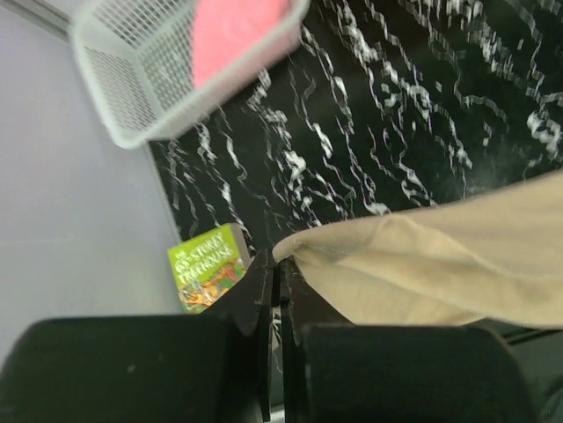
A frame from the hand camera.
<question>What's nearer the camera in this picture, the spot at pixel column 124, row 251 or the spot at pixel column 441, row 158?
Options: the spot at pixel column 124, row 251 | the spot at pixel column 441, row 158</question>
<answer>the spot at pixel column 441, row 158</answer>
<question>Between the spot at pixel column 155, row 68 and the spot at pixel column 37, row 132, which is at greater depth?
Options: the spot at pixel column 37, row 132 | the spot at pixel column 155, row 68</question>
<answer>the spot at pixel column 155, row 68</answer>
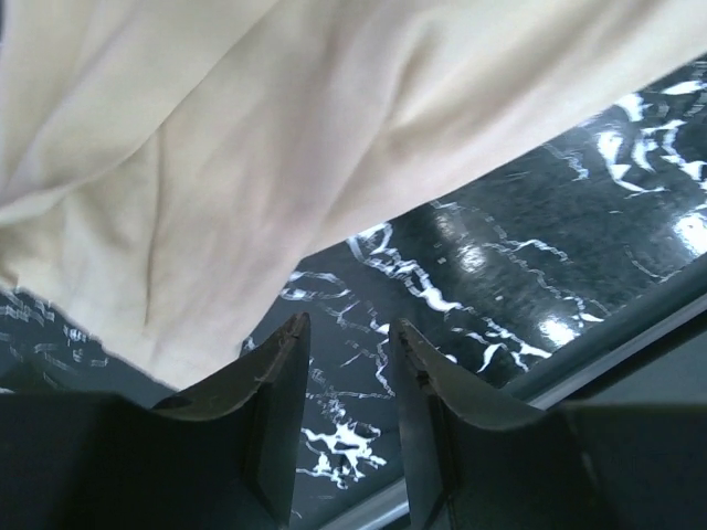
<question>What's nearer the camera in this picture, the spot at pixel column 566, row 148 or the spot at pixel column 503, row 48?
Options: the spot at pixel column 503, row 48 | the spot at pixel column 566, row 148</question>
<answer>the spot at pixel column 503, row 48</answer>
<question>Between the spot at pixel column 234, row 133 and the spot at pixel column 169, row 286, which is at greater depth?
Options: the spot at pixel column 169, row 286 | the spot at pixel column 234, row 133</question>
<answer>the spot at pixel column 169, row 286</answer>
